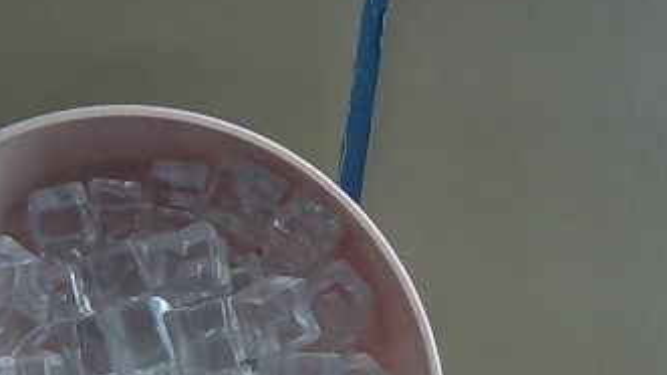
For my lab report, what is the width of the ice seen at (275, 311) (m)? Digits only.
0.025
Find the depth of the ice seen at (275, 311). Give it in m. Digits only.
0.332
